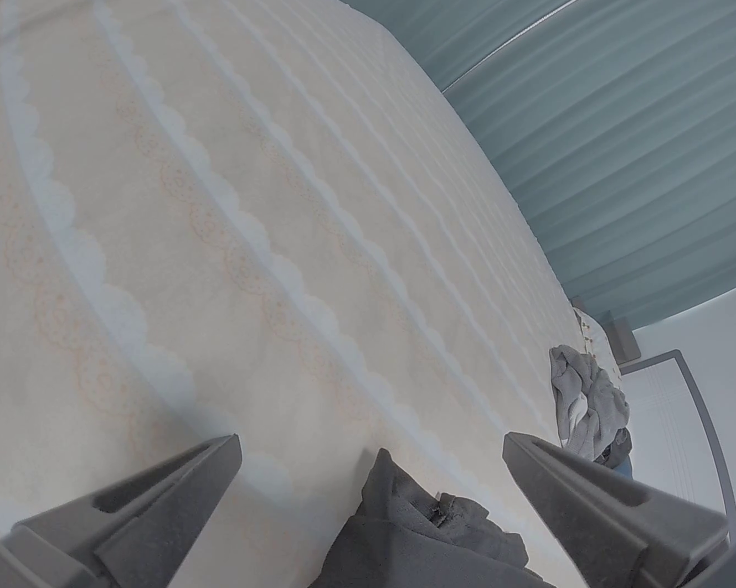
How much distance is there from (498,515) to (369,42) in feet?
2.88

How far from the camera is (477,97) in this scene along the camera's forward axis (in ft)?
3.88

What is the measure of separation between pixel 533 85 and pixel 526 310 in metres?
1.25

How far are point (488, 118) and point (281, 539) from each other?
1602mm

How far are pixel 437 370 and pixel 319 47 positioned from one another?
0.42 metres

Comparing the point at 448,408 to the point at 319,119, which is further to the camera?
the point at 319,119

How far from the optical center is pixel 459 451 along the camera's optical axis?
19.3 cm

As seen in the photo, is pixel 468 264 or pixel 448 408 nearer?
pixel 448 408

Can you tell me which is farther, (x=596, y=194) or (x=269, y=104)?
(x=596, y=194)

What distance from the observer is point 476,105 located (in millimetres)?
1205

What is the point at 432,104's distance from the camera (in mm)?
687

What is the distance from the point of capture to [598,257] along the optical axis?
1.29 m

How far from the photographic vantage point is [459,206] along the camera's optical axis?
1.357 ft

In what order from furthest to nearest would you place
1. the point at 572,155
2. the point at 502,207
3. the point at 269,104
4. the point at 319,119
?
the point at 572,155 → the point at 502,207 → the point at 319,119 → the point at 269,104

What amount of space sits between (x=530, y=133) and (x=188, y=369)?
157.8cm

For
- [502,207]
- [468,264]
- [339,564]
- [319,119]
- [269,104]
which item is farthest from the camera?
[502,207]

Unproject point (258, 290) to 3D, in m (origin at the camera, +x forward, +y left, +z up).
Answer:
(0.135, 0.053, 0.002)

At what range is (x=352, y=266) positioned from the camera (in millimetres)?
189

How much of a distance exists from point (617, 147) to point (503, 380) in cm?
146.4

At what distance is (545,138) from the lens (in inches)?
44.89

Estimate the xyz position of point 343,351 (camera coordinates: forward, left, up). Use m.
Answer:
(0.156, 0.014, -0.032)

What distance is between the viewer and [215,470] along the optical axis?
0.07 metres

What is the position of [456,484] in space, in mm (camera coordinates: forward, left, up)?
(175, -63, -135)
